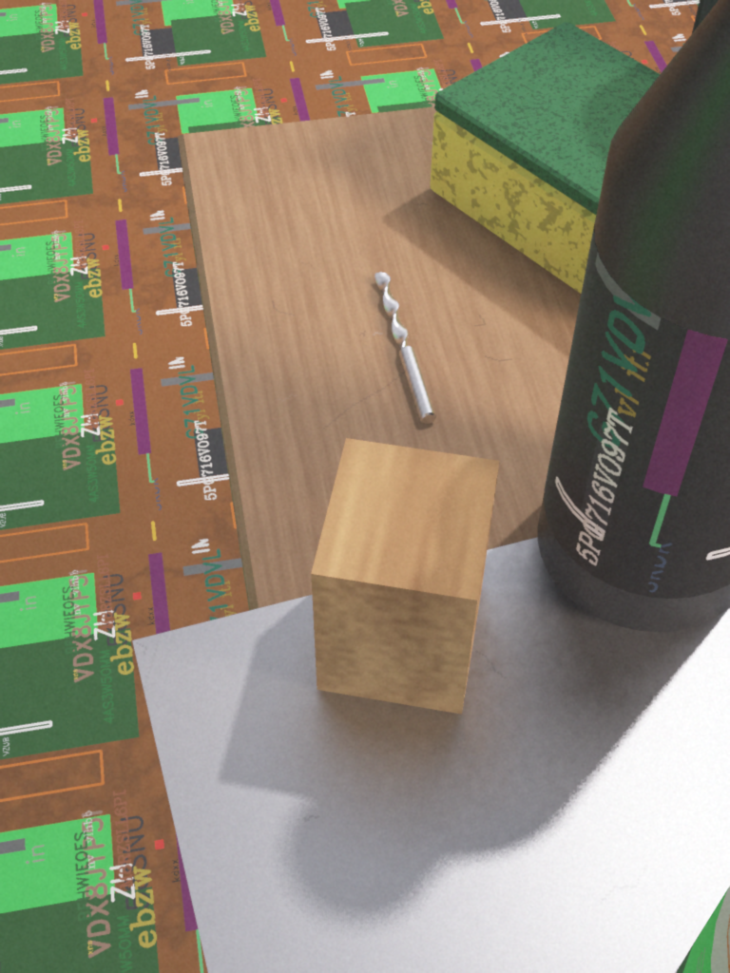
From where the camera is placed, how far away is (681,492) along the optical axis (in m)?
0.266

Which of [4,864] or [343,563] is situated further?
[4,864]

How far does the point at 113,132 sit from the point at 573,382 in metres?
1.235

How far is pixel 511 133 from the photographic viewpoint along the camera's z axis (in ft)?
1.222

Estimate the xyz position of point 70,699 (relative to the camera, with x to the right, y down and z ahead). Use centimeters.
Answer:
(-22.5, 16.3, 97.7)

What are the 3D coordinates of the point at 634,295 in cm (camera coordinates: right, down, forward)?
(5.0, -3.5, 23.6)

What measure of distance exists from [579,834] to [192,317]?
3.299 feet

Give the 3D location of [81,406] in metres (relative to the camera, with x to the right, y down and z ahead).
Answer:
(-0.258, -0.073, 1.161)

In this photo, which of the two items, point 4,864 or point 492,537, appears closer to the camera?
point 492,537

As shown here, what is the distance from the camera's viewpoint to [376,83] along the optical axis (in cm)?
146.6

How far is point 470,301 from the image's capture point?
15.05 inches

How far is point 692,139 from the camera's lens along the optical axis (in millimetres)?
215

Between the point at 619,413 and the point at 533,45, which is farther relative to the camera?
the point at 533,45

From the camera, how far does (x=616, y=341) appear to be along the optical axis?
0.248m

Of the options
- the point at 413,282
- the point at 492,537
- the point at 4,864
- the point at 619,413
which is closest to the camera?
the point at 619,413

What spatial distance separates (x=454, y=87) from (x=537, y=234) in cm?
5.1

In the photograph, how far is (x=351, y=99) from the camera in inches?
56.98

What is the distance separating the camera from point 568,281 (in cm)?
38.3

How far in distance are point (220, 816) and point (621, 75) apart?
252 millimetres

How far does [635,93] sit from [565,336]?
0.079 m

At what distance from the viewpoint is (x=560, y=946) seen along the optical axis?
0.862 feet

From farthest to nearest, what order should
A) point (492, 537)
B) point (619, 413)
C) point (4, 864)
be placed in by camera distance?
point (4, 864) > point (492, 537) > point (619, 413)
